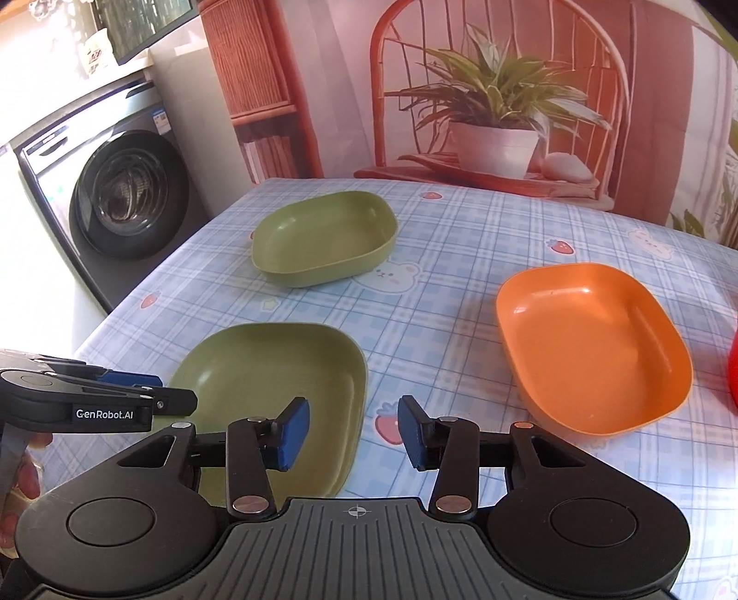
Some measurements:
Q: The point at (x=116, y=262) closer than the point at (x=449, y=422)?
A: no
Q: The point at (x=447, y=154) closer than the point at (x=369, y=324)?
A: no
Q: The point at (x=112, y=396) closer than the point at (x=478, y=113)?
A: yes
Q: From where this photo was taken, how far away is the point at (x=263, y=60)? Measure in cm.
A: Along the camera's viewing axis, the point at (x=263, y=60) is 49.0 centimeters out.
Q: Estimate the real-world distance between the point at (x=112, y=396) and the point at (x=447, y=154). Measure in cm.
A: The point at (x=447, y=154) lies at a distance from the point at (x=112, y=396) of about 57.0 centimeters.
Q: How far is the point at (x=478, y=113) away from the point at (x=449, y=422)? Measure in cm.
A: The segment joining the point at (x=478, y=113) and the point at (x=449, y=422) has a length of 52.0 centimeters.
